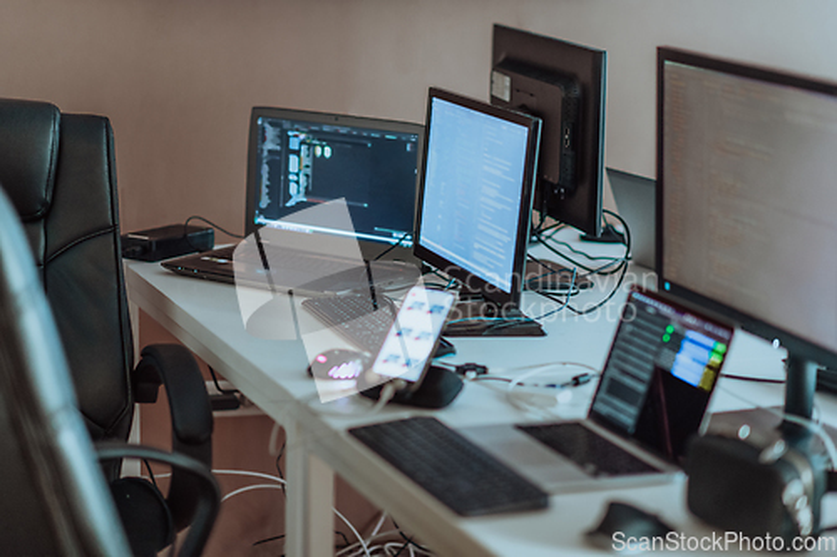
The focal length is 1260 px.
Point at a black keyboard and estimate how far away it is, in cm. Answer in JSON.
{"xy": [451, 467], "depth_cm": 153.4}
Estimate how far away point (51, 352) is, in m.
1.246
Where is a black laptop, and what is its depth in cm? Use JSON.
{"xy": [320, 204], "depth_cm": 233.2}
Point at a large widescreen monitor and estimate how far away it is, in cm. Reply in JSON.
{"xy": [477, 196], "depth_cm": 202.4}
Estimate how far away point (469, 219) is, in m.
2.052
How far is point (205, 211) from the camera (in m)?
2.941
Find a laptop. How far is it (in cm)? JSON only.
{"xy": [626, 405], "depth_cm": 163.8}
